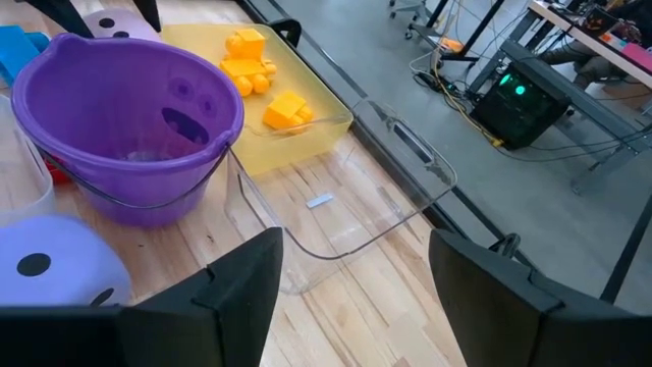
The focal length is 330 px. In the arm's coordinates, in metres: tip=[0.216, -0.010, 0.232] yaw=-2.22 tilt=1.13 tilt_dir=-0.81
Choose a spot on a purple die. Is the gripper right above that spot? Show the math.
Purple die: at (62, 268)
Spot straight below the gripper: below the image
Offset right in the image: about -0.144 m
Offset up in the image: about 0.050 m
Image right, in the arm's axes = (cos(yaw), sin(yaw)) = (cos(-2.22), sin(-2.22)) = (-0.605, -0.797)
Image up, in the arm's axes = (-sin(yaw), cos(yaw)) = (0.797, -0.605)
Move = offset right * image right + offset up * image up = -0.144 * (-0.605, -0.797) + 0.050 * (0.797, -0.605) = (0.127, 0.085) m
New position = tip + move = (0.216, -0.010) + (0.127, 0.085) = (0.343, 0.075) m
Distance to move = sqrt(0.127^2 + 0.085^2) = 0.153 m
Lined up (within 0.02 m)? 0.153 >= 0.02, so no
